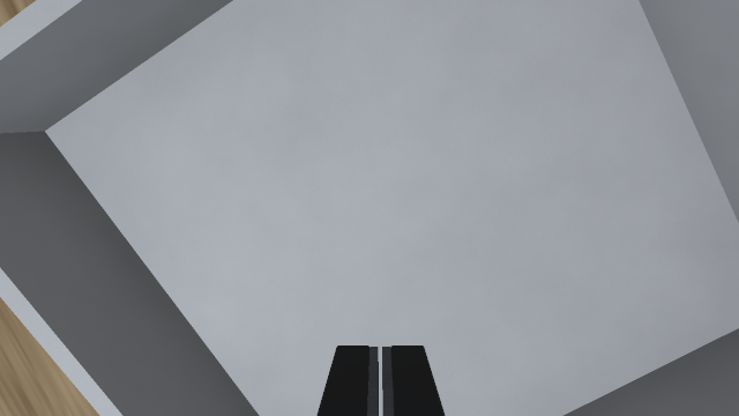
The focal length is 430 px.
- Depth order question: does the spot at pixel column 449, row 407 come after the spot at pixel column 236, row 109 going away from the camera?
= Yes
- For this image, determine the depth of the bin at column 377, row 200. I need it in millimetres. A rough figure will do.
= 213
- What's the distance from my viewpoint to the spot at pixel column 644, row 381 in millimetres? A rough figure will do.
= 228
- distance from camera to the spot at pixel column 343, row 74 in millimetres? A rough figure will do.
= 200
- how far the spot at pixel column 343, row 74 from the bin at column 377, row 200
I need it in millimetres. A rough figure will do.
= 62
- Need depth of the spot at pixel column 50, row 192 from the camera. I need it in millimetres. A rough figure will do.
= 190
